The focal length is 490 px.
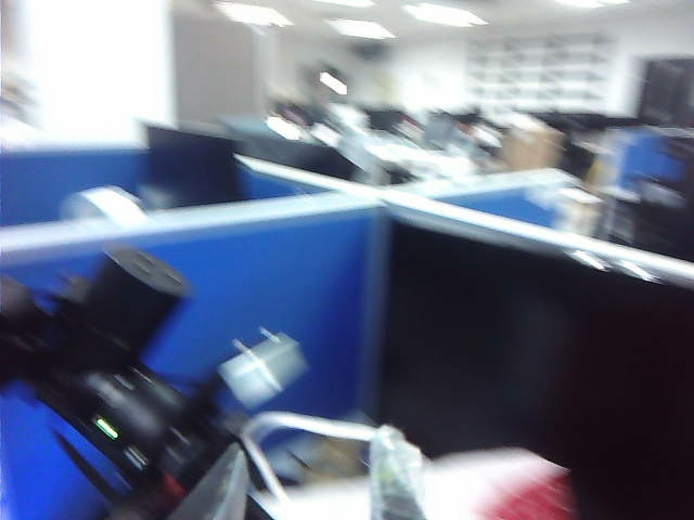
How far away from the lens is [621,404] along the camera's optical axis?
0.41 metres

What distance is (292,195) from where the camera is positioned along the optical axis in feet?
3.44

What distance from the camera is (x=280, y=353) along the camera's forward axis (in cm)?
32.4

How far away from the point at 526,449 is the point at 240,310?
45.8cm

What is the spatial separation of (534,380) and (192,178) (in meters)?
0.89

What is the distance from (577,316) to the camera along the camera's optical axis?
0.43 metres

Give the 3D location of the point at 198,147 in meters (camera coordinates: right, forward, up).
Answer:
(-0.334, 1.069, 0.239)

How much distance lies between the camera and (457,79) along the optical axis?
5934 millimetres

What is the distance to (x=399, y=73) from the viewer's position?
18.595ft

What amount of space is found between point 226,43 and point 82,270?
2479 millimetres

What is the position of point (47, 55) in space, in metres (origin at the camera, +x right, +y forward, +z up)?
(-1.837, 2.962, 1.218)

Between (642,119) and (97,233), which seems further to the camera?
(642,119)

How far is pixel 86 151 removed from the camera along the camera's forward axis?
157.8 centimetres

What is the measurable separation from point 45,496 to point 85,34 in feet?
10.17

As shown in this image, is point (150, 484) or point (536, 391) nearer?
point (150, 484)

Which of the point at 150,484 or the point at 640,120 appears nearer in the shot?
the point at 150,484

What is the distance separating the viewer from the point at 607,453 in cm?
43.2
